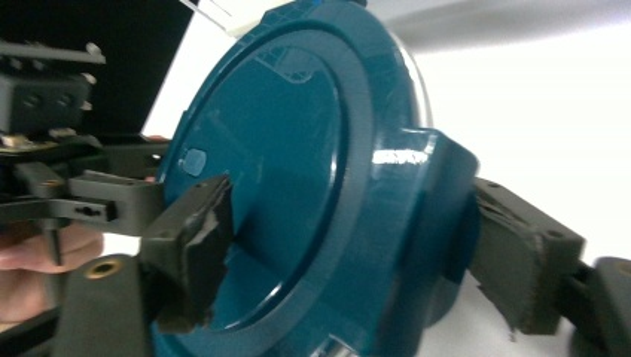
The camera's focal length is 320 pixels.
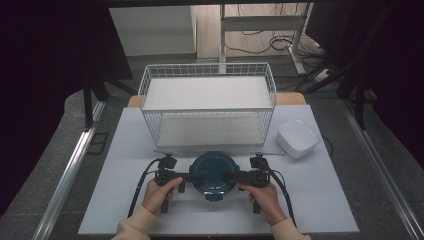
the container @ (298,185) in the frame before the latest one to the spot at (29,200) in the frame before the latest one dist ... 12.8 cm
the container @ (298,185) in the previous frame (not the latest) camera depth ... 8.0 cm
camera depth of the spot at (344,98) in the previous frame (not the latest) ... 7.8 cm
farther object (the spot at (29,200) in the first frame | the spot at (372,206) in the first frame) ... the spot at (29,200) in the first frame
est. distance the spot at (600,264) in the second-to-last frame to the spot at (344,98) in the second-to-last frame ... 6.1 cm
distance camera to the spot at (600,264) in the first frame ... 6.0 cm
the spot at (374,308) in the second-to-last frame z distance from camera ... 6.6 cm
